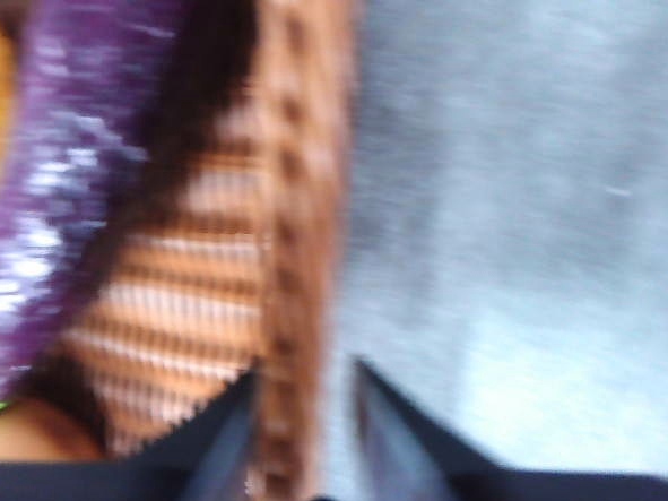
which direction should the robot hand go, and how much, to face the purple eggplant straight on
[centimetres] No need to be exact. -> Slide 4cm to the left and 8cm up.
